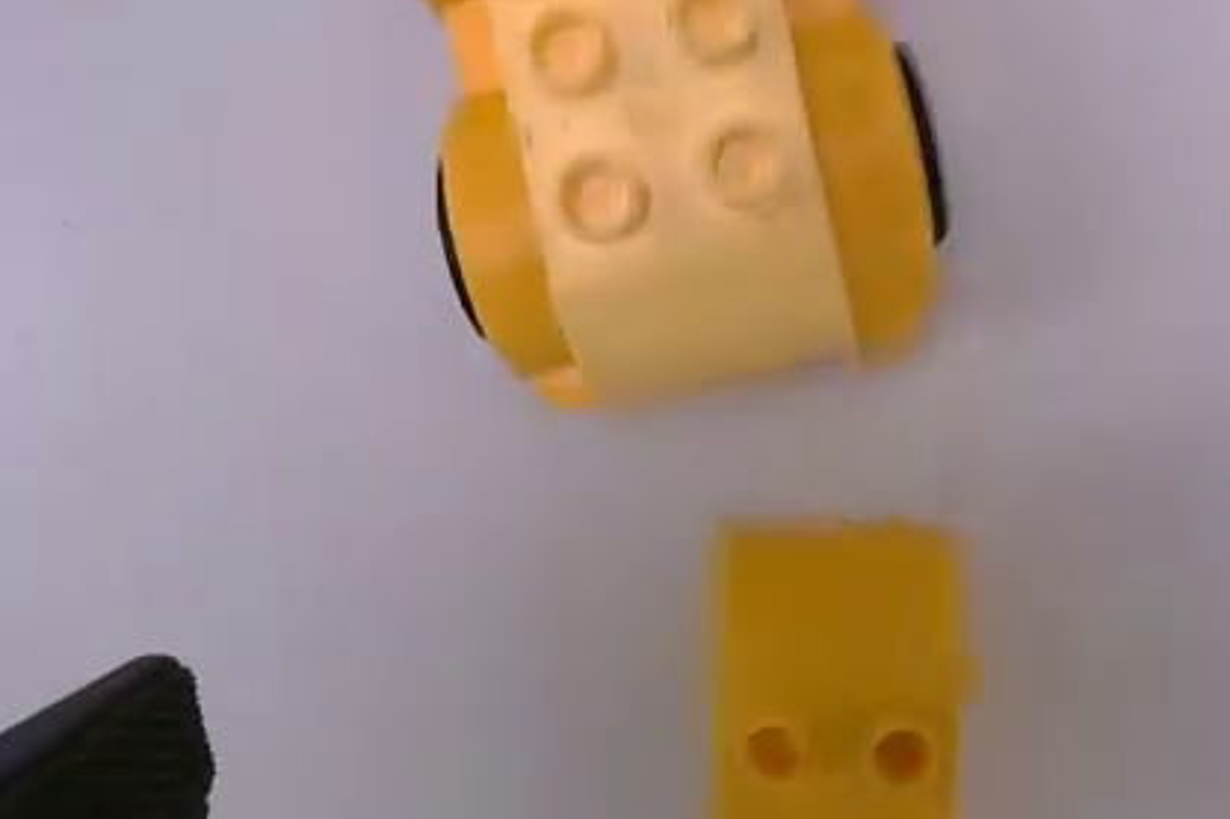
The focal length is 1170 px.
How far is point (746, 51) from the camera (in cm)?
12.6
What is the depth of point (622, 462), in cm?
16.8
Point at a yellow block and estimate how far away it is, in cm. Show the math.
Pixel: (844, 654)
Edge pixels: (717, 746), (956, 746)
Span in pixels = 956 - 717 = 239 px
True span: about 3.0 cm
Distance = focal length * true span / span in pixels = 1170 * 3.0 / 239 = 14.7 cm
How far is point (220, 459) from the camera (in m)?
0.170
